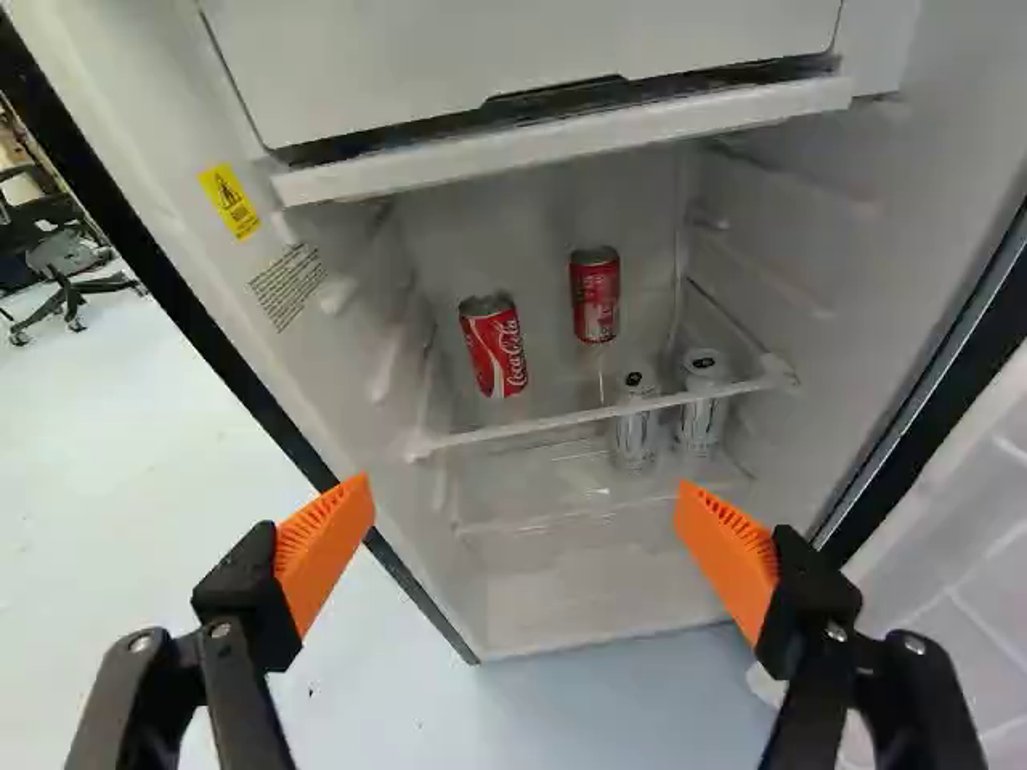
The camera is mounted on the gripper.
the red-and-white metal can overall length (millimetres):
110
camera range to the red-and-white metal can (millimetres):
384
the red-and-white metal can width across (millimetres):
54
